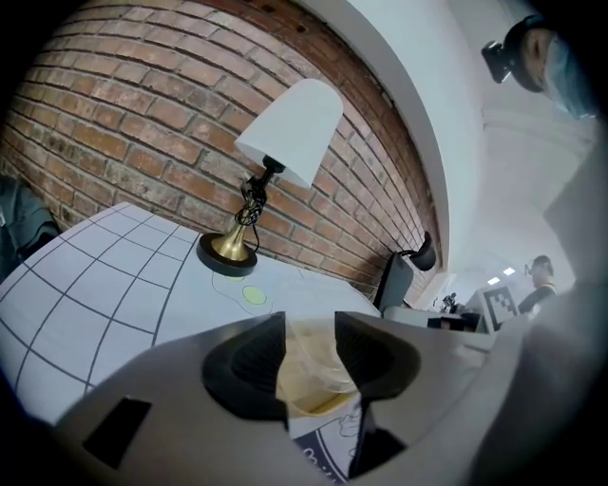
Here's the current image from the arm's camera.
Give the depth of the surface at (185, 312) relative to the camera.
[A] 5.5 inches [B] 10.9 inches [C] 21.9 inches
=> A
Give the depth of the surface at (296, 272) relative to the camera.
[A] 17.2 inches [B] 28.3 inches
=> A
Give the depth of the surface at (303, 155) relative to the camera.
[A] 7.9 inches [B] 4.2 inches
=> A
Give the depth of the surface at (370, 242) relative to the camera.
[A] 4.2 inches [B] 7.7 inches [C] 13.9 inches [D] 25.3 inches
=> D
